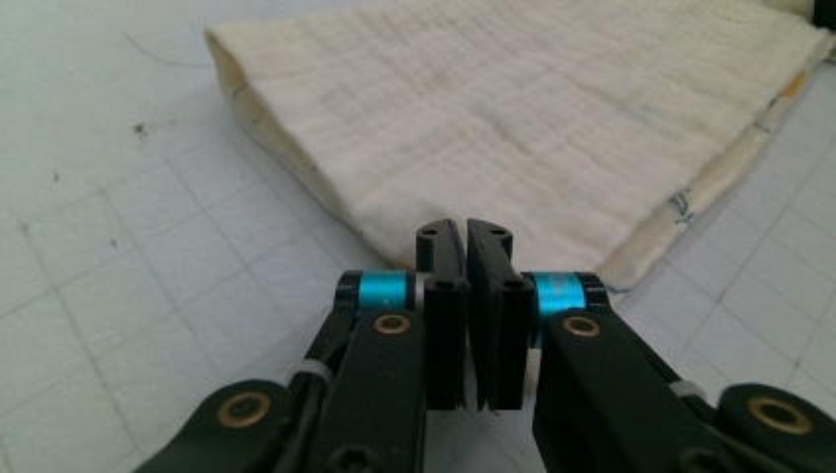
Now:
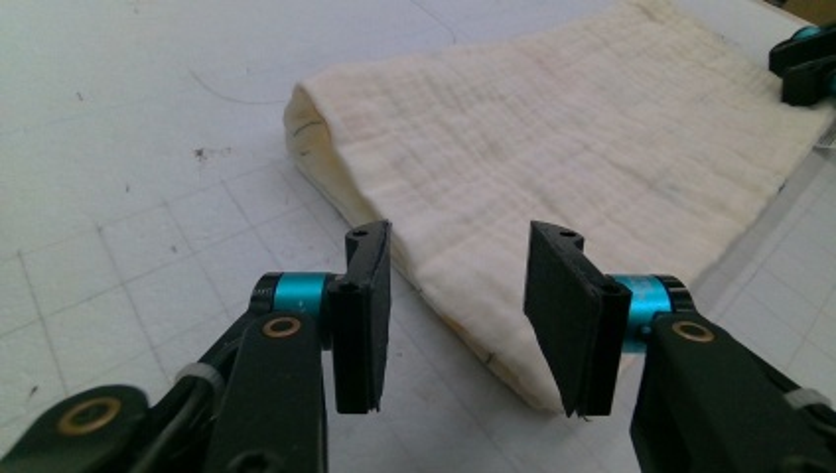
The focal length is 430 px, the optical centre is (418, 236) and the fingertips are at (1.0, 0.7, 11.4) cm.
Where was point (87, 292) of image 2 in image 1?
[14, 302]
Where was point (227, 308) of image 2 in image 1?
[178, 306]
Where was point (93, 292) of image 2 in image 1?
[20, 302]
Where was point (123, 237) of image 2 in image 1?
[53, 234]
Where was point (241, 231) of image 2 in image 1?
[191, 216]
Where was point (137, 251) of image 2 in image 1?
[70, 249]
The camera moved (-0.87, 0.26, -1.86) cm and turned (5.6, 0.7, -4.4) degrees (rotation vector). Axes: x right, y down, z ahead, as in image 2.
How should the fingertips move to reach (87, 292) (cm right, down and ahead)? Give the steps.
Same point in image 1: (14, 302)
Lens distortion: small
With the camera's turn undone = (14, 302) rotated by (-5.6, -0.7, 4.4) degrees = (-9, 314)
Disparity in x = -9 - 87 = -96 px
Pixels from centre = -9 - 418 = -427 px
Depth = (focal length * move right - pixels from centre * move ahead) / disparity = (430 * (-0.87) - (-427) * (-1.86)) / (-96) = (-374.1 - 794.22) / (-96) = -1168.32 / (-96) = 12.2 cm
Right of the camera = (x - centre x) * depth / focal length = (87 - 418) * 12.2 / 430 = -9.4 cm
Down from the camera = (y - centre y) * depth / focal length = (292 - 236) * 12.2 / 430 = 1.6 cm
From the fingertips = (right, down, depth) - fingertips = (-9.4, 1.6, 12.2) - (1.0, 0.7, 11.4) = (-10.4, 0.9, 0.8) cm
Between the fingers? no
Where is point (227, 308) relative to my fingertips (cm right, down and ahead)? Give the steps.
Same point in image 1: (178, 306)
Lens distortion: small
With the camera's turn undone = (178, 306) rotated by (-5.6, -0.7, 4.4) degrees = (160, 331)
Disparity in x = 160 - 227 = -67 px
Pixels from centre = 160 - 418 = -258 px
Depth = (focal length * move right - pixels from centre * move ahead) / disparity = (430 * (-0.87) - (-258) * (-1.86)) / (-67) = (-374.1 - 479.88) / (-67) = -853.98 / (-67) = 12.7 cm
Right of the camera = (x - centre x) * depth / focal length = (227 - 418) * 12.7 / 430 = -5.6 cm
Down from the camera = (y - centre y) * depth / focal length = (308 - 236) * 12.7 / 430 = 2.1 cm
From the fingertips = (right, down, depth) - fingertips = (-5.6, 2.1, 12.7) - (1.0, 0.7, 11.4) = (-6.6, 1.4, 1.3) cm
Between the fingers? no
